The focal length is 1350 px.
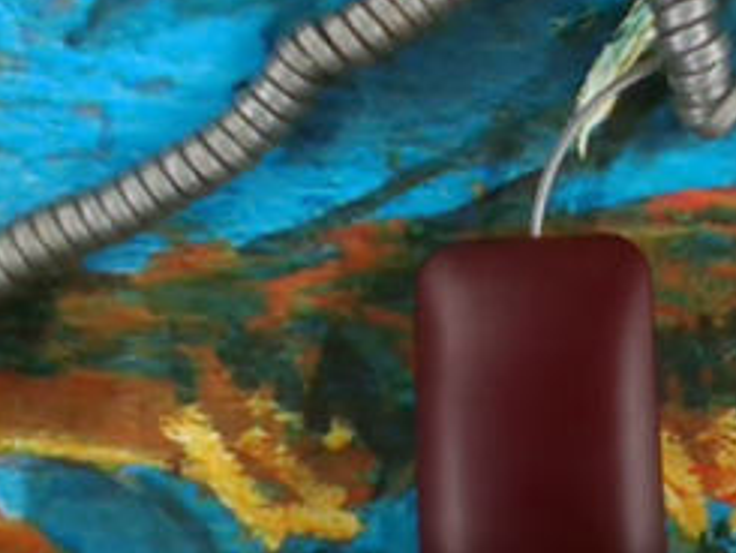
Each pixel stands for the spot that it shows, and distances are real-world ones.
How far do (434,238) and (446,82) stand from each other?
0.033 meters

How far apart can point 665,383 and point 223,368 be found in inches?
3.67

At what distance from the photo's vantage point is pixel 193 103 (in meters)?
0.286

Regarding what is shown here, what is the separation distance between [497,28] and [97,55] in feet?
0.268

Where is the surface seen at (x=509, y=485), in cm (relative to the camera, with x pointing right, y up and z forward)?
(2.6, -3.9, 25.1)

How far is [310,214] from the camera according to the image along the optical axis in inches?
11.29

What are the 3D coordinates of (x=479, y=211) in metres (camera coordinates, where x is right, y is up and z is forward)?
(0.023, 0.014, 0.284)

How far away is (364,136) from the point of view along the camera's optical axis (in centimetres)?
28.4

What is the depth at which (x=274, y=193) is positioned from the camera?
0.287 meters

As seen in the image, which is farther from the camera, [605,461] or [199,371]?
[199,371]

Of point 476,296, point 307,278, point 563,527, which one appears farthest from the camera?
point 307,278

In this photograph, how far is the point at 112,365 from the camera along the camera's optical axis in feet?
0.964

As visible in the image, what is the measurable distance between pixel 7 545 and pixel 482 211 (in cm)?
12.2

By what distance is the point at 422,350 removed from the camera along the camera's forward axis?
26.9 cm

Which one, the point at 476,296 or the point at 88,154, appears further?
the point at 88,154

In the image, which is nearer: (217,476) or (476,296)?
(476,296)

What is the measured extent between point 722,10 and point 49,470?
0.559 ft

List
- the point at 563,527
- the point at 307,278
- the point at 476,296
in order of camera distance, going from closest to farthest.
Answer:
the point at 563,527, the point at 476,296, the point at 307,278

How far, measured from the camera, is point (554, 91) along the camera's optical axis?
279 millimetres

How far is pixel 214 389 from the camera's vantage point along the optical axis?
0.292 meters

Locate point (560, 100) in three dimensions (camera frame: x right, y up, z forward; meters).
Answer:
(0.040, 0.037, 0.279)

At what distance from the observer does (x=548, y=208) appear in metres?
0.282
